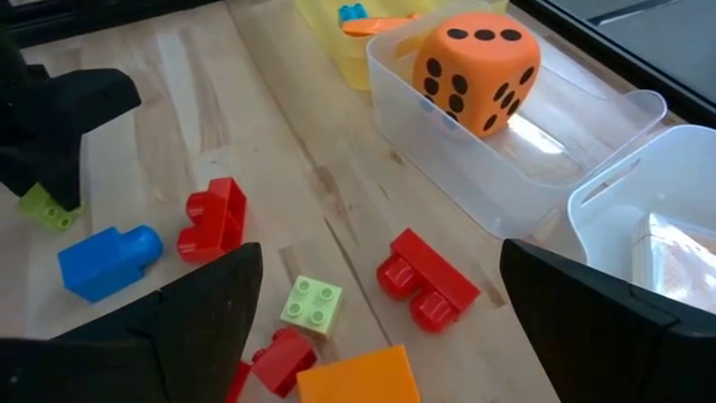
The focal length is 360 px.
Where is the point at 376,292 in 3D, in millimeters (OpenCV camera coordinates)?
(15, 66, 260)

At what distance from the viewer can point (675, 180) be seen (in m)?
0.255

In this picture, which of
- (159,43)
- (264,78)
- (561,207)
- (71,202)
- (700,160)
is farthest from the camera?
(159,43)

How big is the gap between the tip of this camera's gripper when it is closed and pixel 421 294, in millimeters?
139

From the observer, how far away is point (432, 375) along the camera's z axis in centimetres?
22.8

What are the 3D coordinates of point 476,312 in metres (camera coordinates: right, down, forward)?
(0.083, 0.078, 0.250)

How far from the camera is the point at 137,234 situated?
0.261 meters

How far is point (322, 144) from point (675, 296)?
27.8 cm

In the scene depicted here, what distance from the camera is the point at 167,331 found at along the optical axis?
0.060m

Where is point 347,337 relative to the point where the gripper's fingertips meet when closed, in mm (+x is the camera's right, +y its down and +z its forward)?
(-16, 73, 133)

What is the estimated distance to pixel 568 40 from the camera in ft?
1.420

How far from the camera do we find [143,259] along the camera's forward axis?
26.0 centimetres

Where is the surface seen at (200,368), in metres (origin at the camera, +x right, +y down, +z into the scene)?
(-0.031, 0.033, 0.071)

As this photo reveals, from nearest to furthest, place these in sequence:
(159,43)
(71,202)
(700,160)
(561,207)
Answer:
(561,207) → (700,160) → (71,202) → (159,43)

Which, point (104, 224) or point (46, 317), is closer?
point (46, 317)

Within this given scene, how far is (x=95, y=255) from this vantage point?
24.7 cm

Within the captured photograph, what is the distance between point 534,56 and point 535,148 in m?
0.087

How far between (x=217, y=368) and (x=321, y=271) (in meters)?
0.193

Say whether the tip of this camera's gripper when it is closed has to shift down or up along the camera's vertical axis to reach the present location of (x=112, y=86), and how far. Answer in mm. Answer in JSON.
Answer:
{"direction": "up", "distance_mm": 91}

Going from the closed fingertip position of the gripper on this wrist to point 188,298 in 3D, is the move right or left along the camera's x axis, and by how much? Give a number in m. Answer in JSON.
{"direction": "left", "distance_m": 0.043}

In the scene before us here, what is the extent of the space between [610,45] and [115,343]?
0.505m

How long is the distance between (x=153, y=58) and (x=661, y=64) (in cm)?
56.9

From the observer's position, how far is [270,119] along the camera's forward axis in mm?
367

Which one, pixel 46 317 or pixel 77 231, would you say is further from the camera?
pixel 77 231

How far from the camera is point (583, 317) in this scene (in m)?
0.074

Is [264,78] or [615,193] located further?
[264,78]

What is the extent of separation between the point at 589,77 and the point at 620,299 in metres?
0.414
